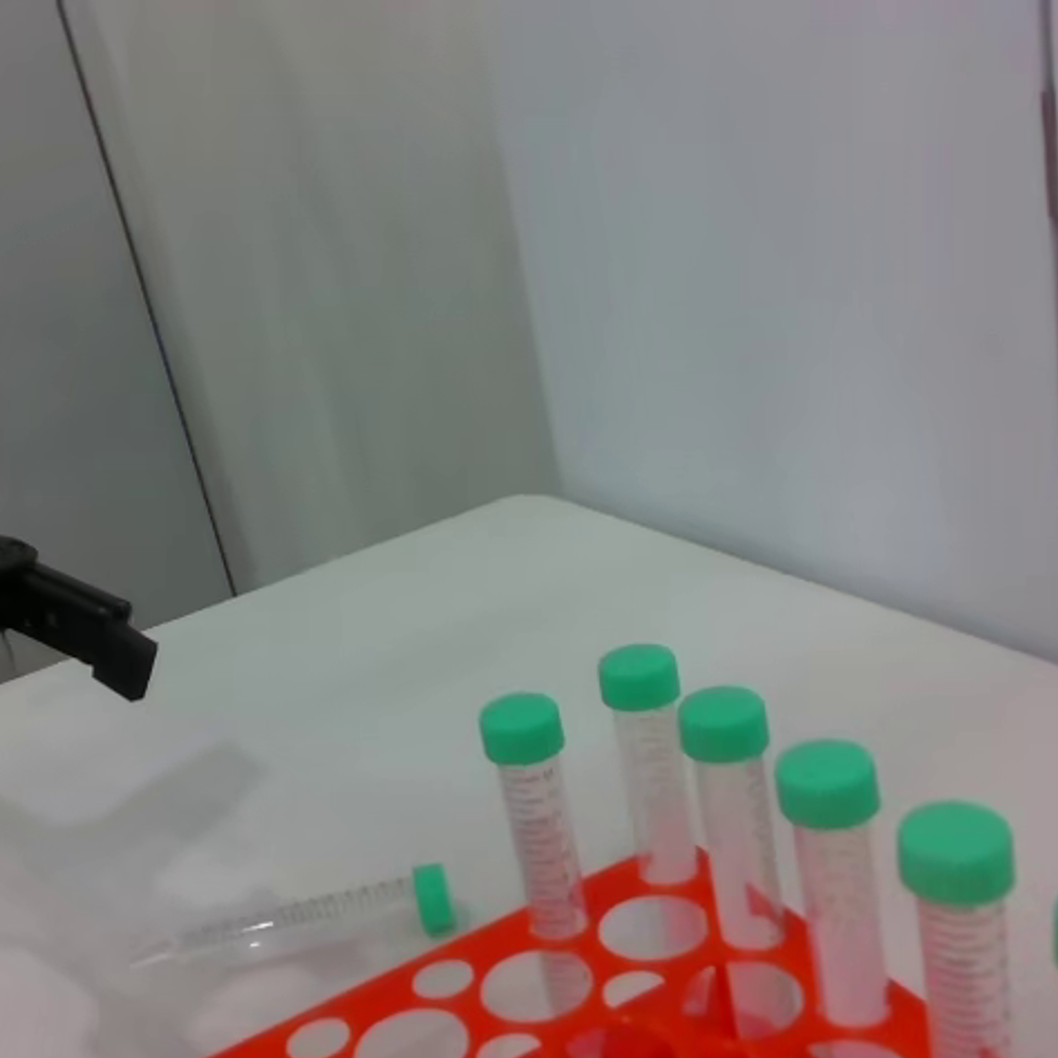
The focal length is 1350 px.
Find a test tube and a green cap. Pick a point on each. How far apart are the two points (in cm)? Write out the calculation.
Test tube: pixel (636, 672), depth ≈ 32.1 cm
Green cap: pixel (953, 844), depth ≈ 24.4 cm
Offset in the image plane ≈ 4.9 cm
Depth offset = 32.1 − 24.4 = 7.7 cm
Distance = √(offset in the image plane² + depth offset²) = √(4.9² + 7.7²) = 9.1 cm
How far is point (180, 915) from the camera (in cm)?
52.3
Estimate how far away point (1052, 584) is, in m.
0.550
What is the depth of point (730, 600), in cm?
68.9
